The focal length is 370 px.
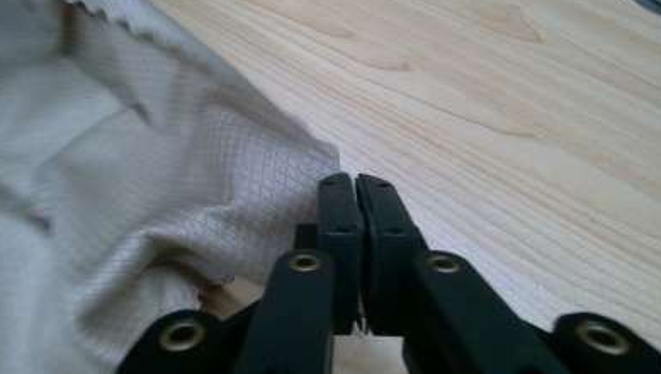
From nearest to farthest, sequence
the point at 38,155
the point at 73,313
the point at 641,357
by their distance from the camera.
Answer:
the point at 641,357, the point at 73,313, the point at 38,155

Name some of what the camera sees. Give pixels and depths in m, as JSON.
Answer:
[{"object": "cloth", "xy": [89, 160], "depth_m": 0.130}]

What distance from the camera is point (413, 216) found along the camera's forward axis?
0.145 m

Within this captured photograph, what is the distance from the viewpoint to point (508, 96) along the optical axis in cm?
17.7

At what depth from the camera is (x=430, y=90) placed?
174 millimetres

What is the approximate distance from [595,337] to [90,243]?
11.9 cm

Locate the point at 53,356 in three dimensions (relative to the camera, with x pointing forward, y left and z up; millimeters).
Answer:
(94, 73, -45)

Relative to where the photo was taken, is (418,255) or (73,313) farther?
(73,313)

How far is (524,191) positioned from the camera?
154 mm

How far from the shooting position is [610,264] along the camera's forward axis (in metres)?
0.143

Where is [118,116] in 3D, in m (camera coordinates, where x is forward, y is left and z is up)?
(0.150, 0.087, 0.029)

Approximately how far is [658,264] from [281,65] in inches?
6.93

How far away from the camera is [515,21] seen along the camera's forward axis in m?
0.201

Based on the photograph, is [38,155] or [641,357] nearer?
[641,357]

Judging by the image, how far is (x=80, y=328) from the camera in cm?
9.4

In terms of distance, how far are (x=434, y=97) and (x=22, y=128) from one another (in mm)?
172

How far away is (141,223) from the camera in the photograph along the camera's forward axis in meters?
0.104

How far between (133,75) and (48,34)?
0.163 ft
